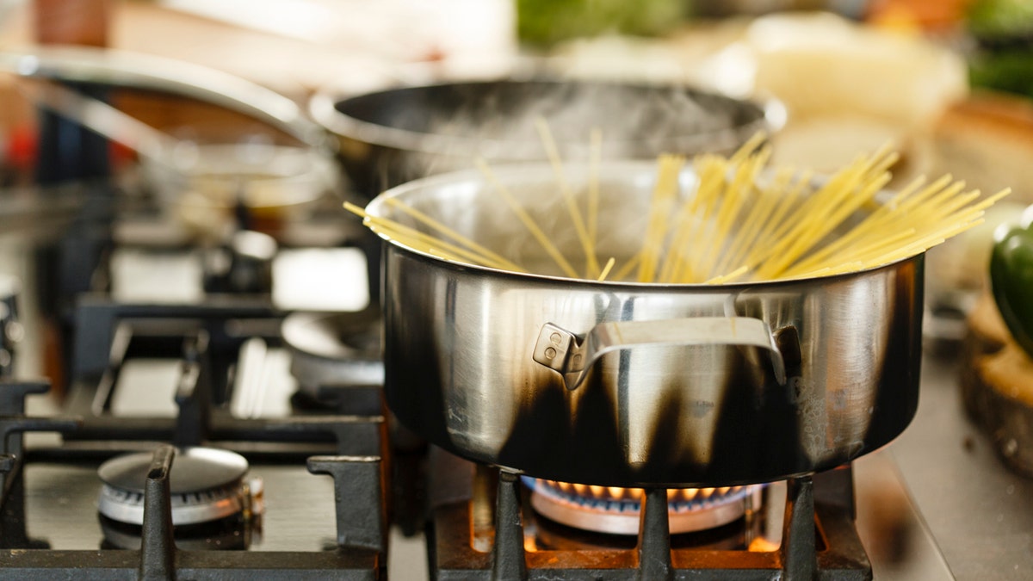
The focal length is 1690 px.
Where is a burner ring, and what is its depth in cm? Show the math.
Pixel: (629, 505)
Endpoints: (532, 503), (745, 509)
Size in pixels = sqrt((745 - 532)^2 + (509 - 503)^2) = 213 px
Real size ≈ 9.8 cm
Distance = focal length * real size / size in pixels = 1690 * 9.8 / 213 = 77.8 cm
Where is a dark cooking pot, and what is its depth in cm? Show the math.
Pixel: (635, 349)
Endpoints: (383, 307), (916, 394)
Size in pixels = sqrt((916 - 383)^2 + (394 - 307)^2) = 540 px
Real size ≈ 22.0 cm
Distance = focal length * real size / size in pixels = 1690 * 22.0 / 540 = 68.9 cm
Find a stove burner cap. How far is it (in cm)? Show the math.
Pixel: (187, 484)
Endpoints: (100, 490), (243, 482)
Size in pixels = sqrt((243 - 100)^2 + (490 - 482)^2) = 143 px
Real size ≈ 6.6 cm
Distance = focal length * real size / size in pixels = 1690 * 6.6 / 143 = 78.0 cm
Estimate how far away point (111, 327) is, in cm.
97.6
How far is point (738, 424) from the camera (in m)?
0.683
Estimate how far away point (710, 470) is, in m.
0.689
